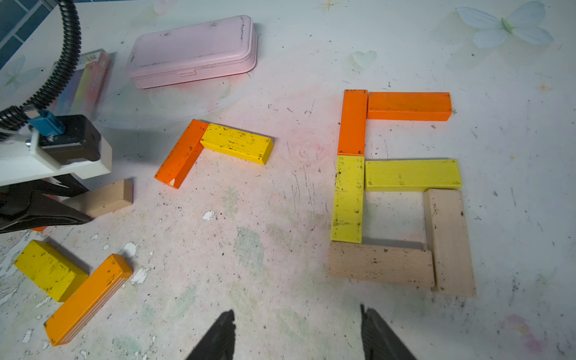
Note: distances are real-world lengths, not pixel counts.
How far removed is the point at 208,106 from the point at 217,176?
4.48 inches

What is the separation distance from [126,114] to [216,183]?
210mm

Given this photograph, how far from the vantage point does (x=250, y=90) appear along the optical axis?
33.3 cm

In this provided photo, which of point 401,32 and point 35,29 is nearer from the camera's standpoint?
point 401,32

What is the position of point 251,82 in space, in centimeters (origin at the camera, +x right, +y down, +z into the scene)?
(-5.3, -13.5, 34.0)

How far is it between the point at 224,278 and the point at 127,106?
12.33 inches

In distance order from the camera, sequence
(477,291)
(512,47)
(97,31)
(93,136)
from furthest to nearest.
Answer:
(97,31) > (512,47) > (93,136) > (477,291)

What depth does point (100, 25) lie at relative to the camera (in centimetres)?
48.9

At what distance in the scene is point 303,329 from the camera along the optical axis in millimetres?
195

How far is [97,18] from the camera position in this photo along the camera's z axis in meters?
0.502

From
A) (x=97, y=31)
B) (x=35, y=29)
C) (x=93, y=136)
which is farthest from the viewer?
(x=35, y=29)

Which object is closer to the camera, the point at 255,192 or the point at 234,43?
the point at 255,192

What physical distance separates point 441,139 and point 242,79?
27.9 cm

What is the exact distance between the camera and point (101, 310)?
23.4cm

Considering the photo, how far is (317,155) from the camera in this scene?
269 mm

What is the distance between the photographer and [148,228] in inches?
10.45

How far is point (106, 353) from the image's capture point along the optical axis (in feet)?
0.704

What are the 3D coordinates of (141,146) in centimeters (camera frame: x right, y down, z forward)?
(-20.9, -4.3, 32.4)

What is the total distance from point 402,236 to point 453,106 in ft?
0.546

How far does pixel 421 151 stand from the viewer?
9.77 inches

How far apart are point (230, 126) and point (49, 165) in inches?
7.09

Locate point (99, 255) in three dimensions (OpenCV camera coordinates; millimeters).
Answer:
(-224, 84, 262)
